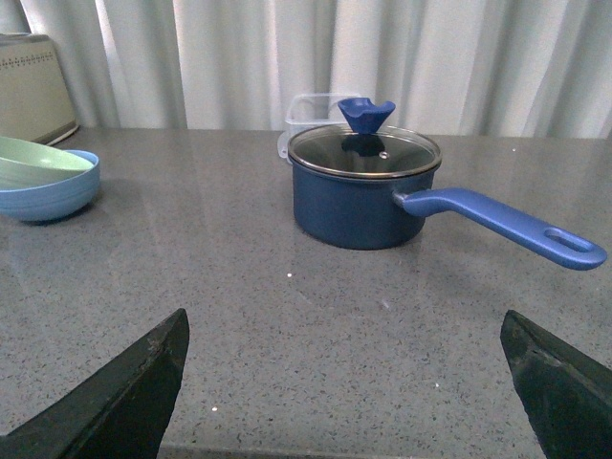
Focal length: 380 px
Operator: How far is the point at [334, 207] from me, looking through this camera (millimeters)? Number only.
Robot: 393
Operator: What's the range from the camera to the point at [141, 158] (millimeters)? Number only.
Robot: 673
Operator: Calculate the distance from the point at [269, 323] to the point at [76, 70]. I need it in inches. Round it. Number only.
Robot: 30
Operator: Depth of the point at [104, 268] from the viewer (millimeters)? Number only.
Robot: 387
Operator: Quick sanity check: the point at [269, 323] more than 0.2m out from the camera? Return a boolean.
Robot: True
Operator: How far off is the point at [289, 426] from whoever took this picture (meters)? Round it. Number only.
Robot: 0.24
